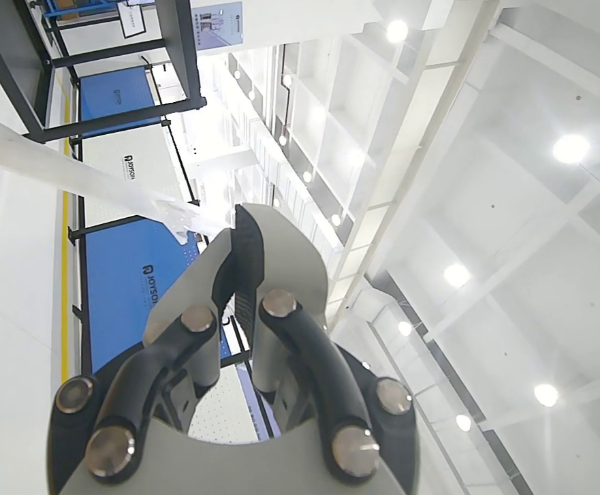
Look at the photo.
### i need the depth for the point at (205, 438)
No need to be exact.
75 inches.

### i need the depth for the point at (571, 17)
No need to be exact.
91 inches.

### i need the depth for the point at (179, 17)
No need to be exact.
21 inches.

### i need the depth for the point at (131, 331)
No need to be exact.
86 inches.

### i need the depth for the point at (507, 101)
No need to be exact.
115 inches.

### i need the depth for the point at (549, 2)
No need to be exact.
94 inches.

